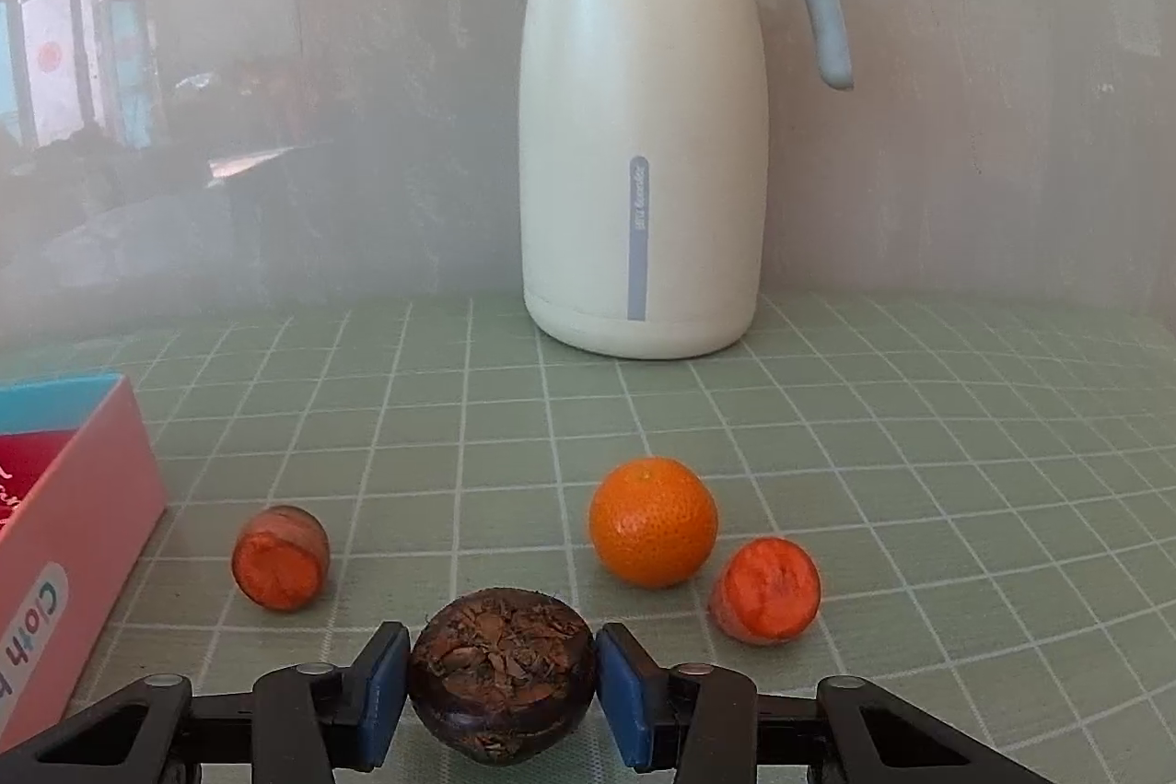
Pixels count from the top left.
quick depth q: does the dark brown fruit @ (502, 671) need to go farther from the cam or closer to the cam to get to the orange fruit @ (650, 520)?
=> farther
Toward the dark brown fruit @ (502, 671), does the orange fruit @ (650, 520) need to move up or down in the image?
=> down
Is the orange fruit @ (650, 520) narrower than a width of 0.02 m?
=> no
